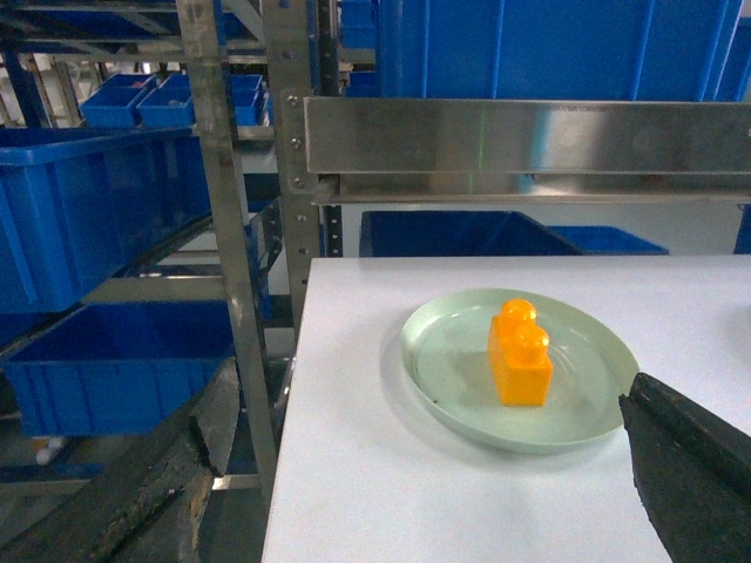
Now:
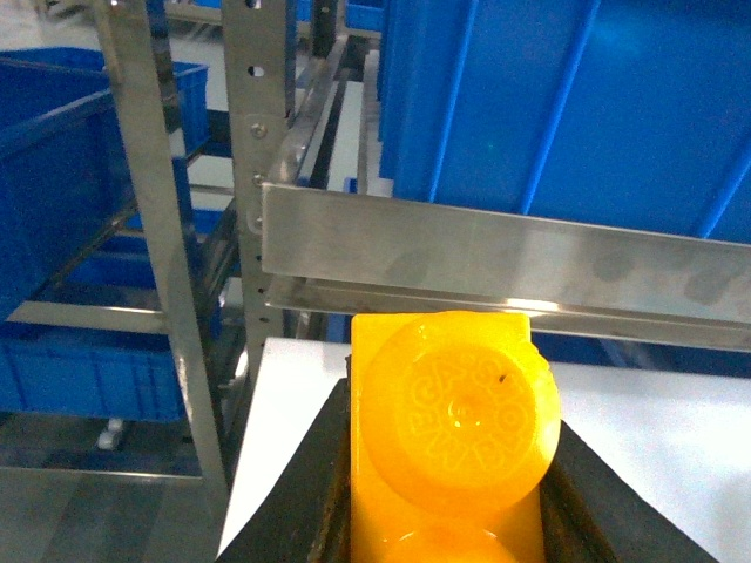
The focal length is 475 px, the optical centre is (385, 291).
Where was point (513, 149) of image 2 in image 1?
[476, 48]
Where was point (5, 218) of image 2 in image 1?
[102, 202]
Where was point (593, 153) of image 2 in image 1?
[533, 44]
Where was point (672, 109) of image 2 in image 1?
out of view
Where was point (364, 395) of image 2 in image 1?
moved
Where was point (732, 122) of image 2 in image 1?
out of view
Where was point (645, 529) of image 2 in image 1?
on the gripper
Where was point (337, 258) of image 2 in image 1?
[363, 152]
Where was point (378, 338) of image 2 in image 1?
moved
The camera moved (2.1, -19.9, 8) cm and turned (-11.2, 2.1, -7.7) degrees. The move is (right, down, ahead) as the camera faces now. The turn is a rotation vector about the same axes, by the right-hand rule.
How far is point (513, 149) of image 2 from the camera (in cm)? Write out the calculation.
In image 1: (476, 48)
Lens distortion: small
Corrected for the turn = (476, 48) rotated by (11.2, -2.1, 7.7) degrees = (511, -65)
Shift in y = -65 − 149 = -214 px
Pixels from centre = -65 − 291 = -356 px
Depth = (focal length × move down − pixels from centre × move ahead) ÷ shift = (475 × (-19.9) − (-356) × 8) ÷ (-214) = (-9452.5 − (-2848)) ÷ (-214) = -6604.5 ÷ (-214) = 30.9 cm
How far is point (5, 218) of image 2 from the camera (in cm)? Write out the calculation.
In image 1: (102, 202)
Lens distortion: small
Corrected for the turn = (102, 202) rotated by (11.2, -2.1, 7.7) degrees = (80, 55)
Shift in y = 55 − 218 = -163 px
Pixels from centre = 55 − 291 = -236 px
Depth = (focal length × move down − pixels from centre × move ahead) ÷ shift = (475 × (-19.9) − (-236) × 8) ÷ (-163) = (-9452.5 − (-1888)) ÷ (-163) = -7564.5 ÷ (-163) = 46.4 cm
